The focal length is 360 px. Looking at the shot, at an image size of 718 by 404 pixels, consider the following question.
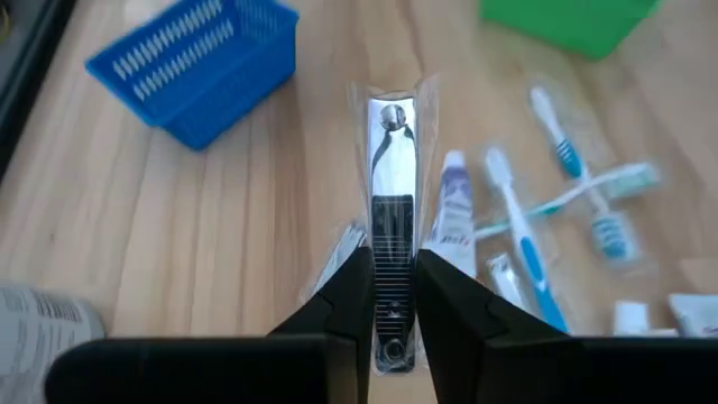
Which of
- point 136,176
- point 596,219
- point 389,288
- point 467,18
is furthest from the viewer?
point 467,18

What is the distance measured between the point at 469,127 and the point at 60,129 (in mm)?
383

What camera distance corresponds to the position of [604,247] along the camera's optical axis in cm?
24.1

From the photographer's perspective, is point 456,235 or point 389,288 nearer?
point 389,288

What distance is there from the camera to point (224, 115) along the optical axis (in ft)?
1.021

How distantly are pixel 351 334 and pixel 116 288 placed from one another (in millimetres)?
276

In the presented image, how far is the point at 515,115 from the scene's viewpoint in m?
0.310

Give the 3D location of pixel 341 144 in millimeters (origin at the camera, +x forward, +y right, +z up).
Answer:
(310, -17, 52)

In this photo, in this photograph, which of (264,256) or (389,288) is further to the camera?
(264,256)

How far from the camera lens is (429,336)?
0.283ft

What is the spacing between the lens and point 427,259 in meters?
0.095

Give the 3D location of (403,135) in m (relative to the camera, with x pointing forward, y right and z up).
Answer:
(0.108, 0.012, 0.021)

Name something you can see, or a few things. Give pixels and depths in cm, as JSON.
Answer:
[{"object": "wrapped nail clipper", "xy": [392, 226], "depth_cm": 10.3}, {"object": "small white toothpaste tube", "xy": [451, 214], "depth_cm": 24.6}]

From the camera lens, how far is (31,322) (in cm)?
19.9

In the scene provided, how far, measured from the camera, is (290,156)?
0.309 metres

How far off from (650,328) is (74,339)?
0.343 metres

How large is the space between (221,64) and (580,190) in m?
0.343

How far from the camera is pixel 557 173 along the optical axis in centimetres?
28.1
